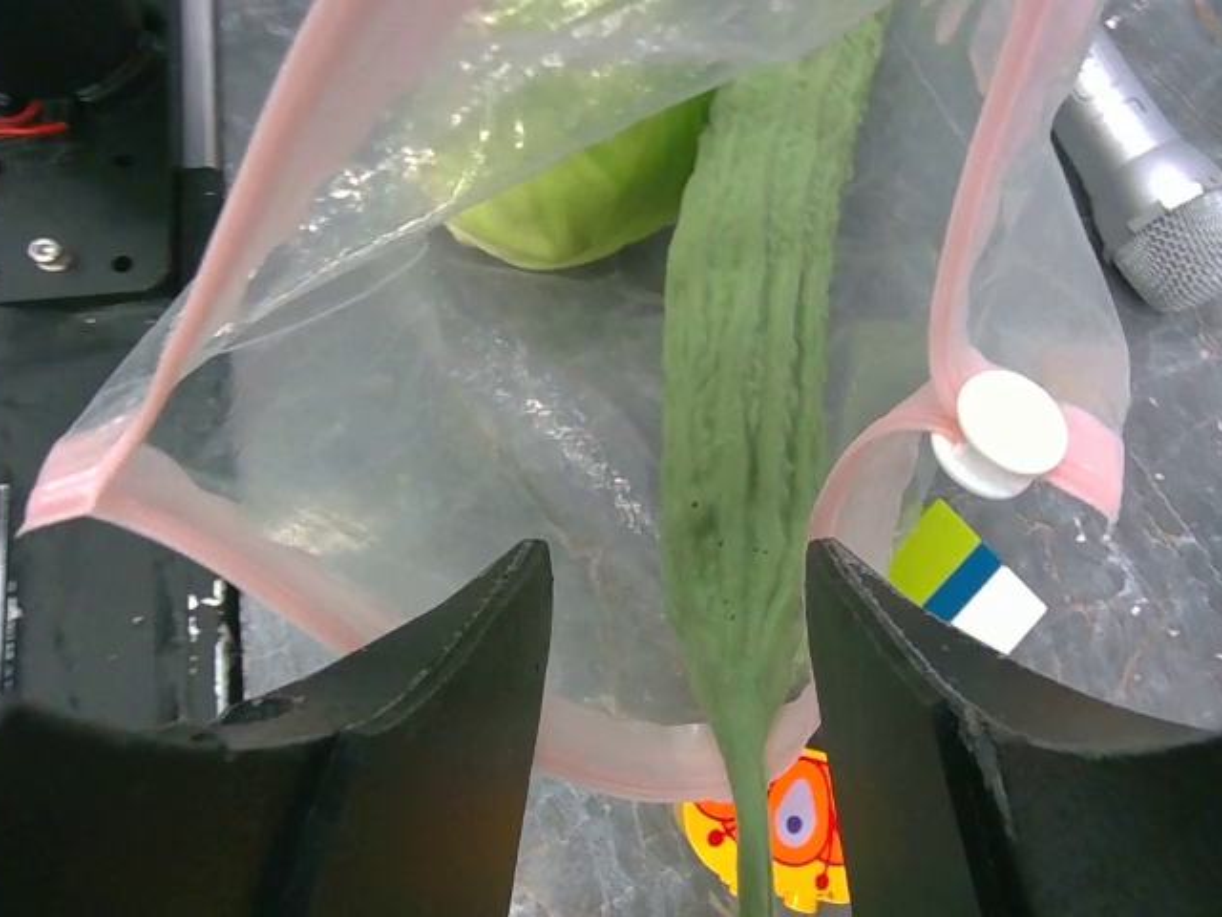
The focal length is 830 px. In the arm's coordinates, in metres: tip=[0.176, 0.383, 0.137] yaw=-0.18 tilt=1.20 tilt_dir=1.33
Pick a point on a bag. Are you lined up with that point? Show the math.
Bag: at (430, 425)
Where the gripper would land if it went straight down: (623, 627)
Error right in the picture: about -0.067 m
Error up in the picture: about 0.066 m
Picture right, in the arm's axes = (cos(yaw), sin(yaw)) = (cos(-0.18), sin(-0.18)) = (0.984, -0.179)
Picture up, in the arm's axes = (-sin(yaw), cos(yaw)) = (0.179, 0.984)
Move = error right * picture right + error up * picture up = -0.067 * (0.984, -0.179) + 0.066 * (0.179, 0.984) = (-0.054, 0.077) m
New position = tip + move = (0.176, 0.383) + (-0.054, 0.077) = (0.122, 0.460) m
Distance to move = sqrt((-0.054)^2 + 0.077^2) = 0.094 m
Lined up (within 0.02 m)? 0.094 >= 0.02, so no
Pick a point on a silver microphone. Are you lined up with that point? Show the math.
Silver microphone: at (1177, 230)
Where the gripper would land if it went straight down: (623, 627)
Error right in the picture: about 0.190 m
Error up in the picture: about 0.137 m
Picture right, in the arm's axes = (cos(yaw), sin(yaw)) = (cos(-0.18), sin(-0.18)) = (0.984, -0.179)
Picture up, in the arm's axes = (-sin(yaw), cos(yaw)) = (0.179, 0.984)
Move = error right * picture right + error up * picture up = 0.190 * (0.984, -0.179) + 0.137 * (0.179, 0.984) = (0.211, 0.101) m
New position = tip + move = (0.176, 0.383) + (0.211, 0.101) = (0.387, 0.484) m
Distance to move = sqrt(0.211^2 + 0.101^2) = 0.234 m
Lined up (within 0.02 m)? 0.234 >= 0.02, so no
